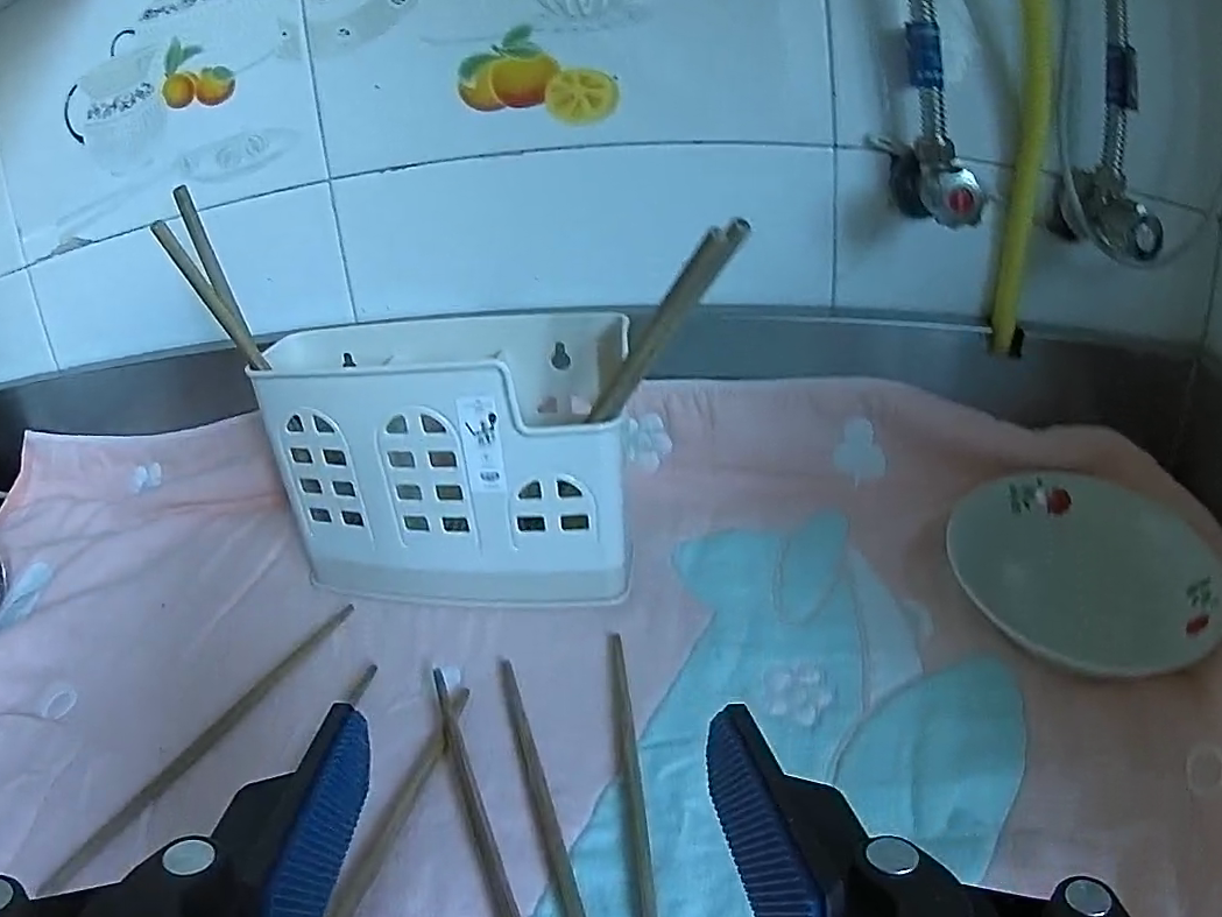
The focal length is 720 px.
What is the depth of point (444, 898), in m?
0.25
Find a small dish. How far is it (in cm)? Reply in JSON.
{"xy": [1088, 573], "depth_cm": 32.9}
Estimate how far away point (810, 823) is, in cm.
8.3
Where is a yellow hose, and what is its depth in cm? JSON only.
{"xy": [1030, 85], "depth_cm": 28.3}
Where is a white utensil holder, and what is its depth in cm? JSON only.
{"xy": [440, 464], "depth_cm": 34.8}
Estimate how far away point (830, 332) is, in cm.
40.7
